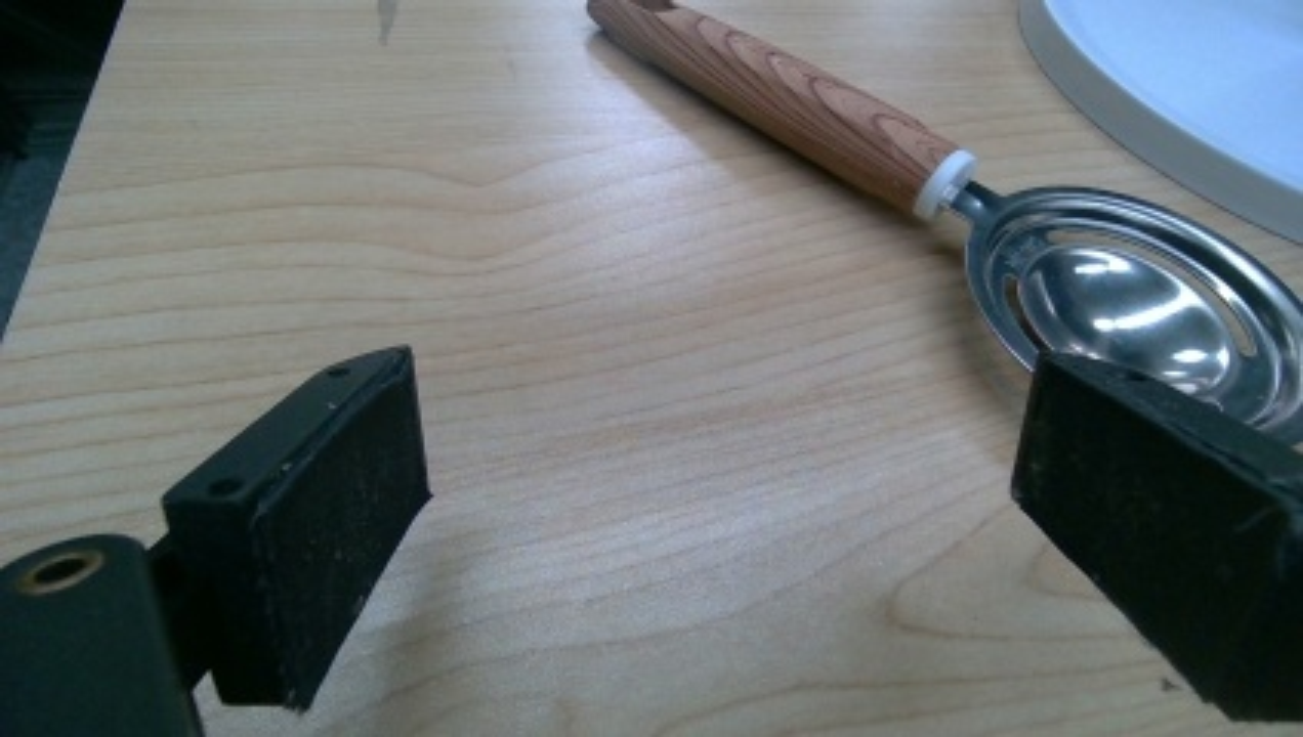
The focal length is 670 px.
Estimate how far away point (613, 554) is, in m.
0.112
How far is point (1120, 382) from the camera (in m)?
0.079
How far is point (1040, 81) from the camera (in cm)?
21.4
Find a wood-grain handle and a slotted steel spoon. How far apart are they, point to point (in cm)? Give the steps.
Wood-grain handle: pixel (825, 118), depth: about 16.2 cm
Slotted steel spoon: pixel (1110, 284), depth: about 14.4 cm
Difference in the image plane: about 7.2 cm
Depth difference = 16.2 - 14.4 = 1.8 cm
Distance = sqrt(difference in the image plane^2 + depth difference^2) = sqrt(7.2^2 + 1.8^2) = 7.4 cm
